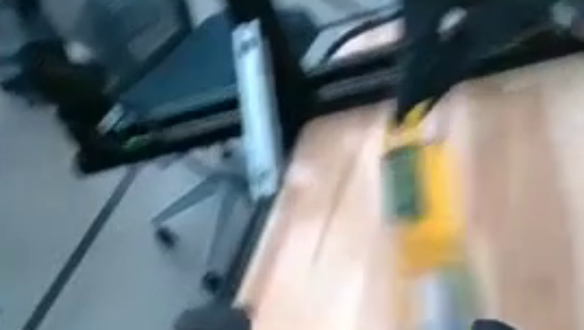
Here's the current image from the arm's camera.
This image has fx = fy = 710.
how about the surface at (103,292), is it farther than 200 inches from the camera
no
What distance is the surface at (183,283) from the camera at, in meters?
2.10 meters
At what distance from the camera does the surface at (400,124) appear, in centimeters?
32 centimeters
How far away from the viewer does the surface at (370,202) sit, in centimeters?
53 centimeters
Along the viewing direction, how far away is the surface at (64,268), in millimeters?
2505 millimeters
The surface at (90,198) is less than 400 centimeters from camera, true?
yes
